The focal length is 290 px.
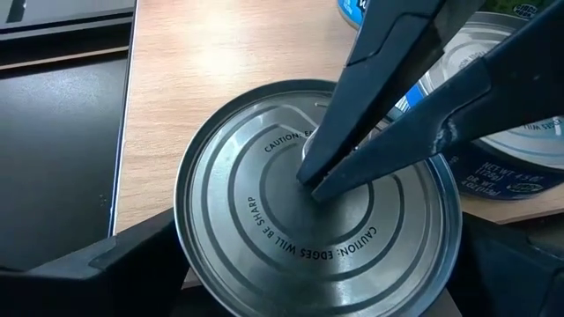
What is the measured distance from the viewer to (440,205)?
0.09 metres

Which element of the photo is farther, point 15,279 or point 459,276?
point 459,276

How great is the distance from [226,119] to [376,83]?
52 mm

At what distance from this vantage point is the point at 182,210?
3.27 inches

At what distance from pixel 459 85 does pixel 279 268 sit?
6.2cm

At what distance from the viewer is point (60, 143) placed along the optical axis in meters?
0.18

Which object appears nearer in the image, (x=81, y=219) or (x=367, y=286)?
(x=367, y=286)

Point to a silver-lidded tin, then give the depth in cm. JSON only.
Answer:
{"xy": [317, 221], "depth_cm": 8.3}

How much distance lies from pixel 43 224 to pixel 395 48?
0.19 metres

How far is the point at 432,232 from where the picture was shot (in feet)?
0.27

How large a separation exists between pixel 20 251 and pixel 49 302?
0.14m

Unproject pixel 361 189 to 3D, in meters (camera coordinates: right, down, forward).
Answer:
(0.024, 0.009, 0.089)

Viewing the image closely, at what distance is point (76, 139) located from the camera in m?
0.18

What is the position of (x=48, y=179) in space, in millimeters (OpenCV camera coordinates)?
(-140, 11, 167)

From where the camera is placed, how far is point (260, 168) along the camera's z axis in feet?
0.29

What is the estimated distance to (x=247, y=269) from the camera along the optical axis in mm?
77

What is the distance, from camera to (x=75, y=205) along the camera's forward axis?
0.16 metres

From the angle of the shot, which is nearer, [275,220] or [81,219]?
[275,220]
